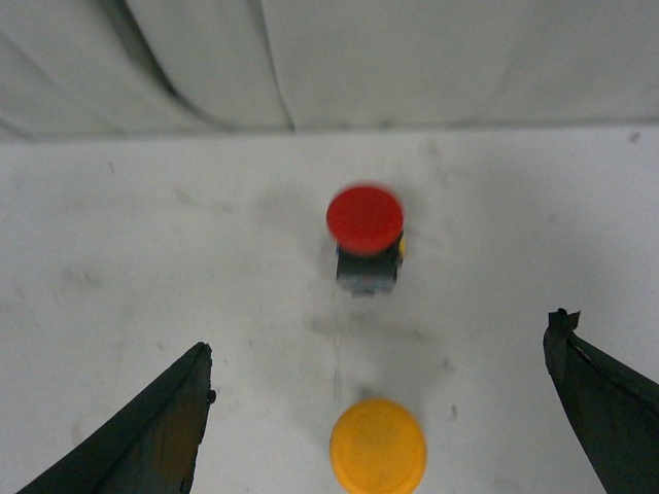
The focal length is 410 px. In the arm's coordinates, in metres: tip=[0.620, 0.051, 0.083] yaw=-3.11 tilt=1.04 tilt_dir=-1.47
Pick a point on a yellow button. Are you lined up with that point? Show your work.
Yellow button: at (376, 443)
Spot straight below the gripper: (368, 398)
Offset right in the picture ~ 0.002 m
Offset up in the picture ~ -0.017 m
Picture right, in the arm's axes = (cos(yaw), sin(yaw)) = (cos(-3.11), sin(-3.11)) = (-1.000, -0.032)
Picture up, in the arm's axes = (-sin(yaw), cos(yaw)) = (0.032, -1.000)
Move = offset right * picture right + offset up * picture up = 0.002 * (-1.000, -0.032) + (-0.017) * (0.032, -1.000) = (-0.003, 0.017) m
Goal = tip + move = (0.620, 0.051) + (-0.003, 0.017) = (0.617, 0.068) m
Length of the move = sqrt((-0.003)**2 + 0.017**2) = 0.017 m
Lined up (within 0.02 m)? 0.017 < 0.02, so yes
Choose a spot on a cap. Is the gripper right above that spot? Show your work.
Cap: at (365, 215)
Spot straight below the gripper: (368, 398)
Offset right in the picture ~ 0.001 m
Offset up in the picture ~ 0.085 m
Picture right, in the arm's axes = (cos(yaw), sin(yaw)) = (cos(-3.11), sin(-3.11)) = (-1.000, -0.032)
Picture up, in the arm's axes = (-sin(yaw), cos(yaw)) = (0.032, -1.000)
Move = offset right * picture right + offset up * picture up = 0.001 * (-1.000, -0.032) + 0.085 * (0.032, -1.000) = (0.002, -0.085) m
Goal = tip + move = (0.620, 0.051) + (0.002, -0.085) = (0.622, -0.034) m
Length of the move = sqrt(0.002**2 + (-0.085)**2) = 0.085 m
Lined up (within 0.02 m)? 0.085 >= 0.02, so no
